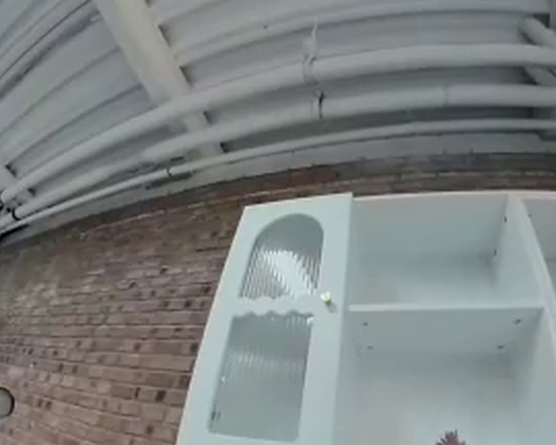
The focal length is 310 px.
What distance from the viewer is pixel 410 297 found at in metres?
0.787

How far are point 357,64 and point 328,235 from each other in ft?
2.562

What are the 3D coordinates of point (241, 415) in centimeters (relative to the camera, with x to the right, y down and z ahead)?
(-7.4, 33.6, 48.4)

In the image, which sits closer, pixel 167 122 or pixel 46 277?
pixel 167 122

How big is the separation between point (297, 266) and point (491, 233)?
1.778ft

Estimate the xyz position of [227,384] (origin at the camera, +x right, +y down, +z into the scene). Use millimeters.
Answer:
(-104, 301, 538)

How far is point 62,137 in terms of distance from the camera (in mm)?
2163

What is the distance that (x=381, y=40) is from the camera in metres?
1.435

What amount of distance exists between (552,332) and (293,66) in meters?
1.231

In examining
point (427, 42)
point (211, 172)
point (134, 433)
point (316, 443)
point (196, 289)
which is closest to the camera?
point (316, 443)

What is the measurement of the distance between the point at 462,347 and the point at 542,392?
21.7 centimetres

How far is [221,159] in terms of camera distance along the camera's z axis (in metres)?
1.613

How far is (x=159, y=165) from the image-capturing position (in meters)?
1.798

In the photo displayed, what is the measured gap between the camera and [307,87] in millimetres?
1409

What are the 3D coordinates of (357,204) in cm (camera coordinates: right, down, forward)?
(20.2, -5.0, 80.0)

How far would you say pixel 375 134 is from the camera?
1.349m

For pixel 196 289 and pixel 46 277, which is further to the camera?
pixel 46 277

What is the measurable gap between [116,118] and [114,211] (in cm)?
59.8

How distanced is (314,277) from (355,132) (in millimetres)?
928

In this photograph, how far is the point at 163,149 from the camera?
162.9 centimetres

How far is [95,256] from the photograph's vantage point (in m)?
1.737

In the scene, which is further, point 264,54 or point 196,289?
point 264,54

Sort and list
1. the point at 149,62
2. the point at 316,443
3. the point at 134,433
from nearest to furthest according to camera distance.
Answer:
the point at 316,443 → the point at 134,433 → the point at 149,62
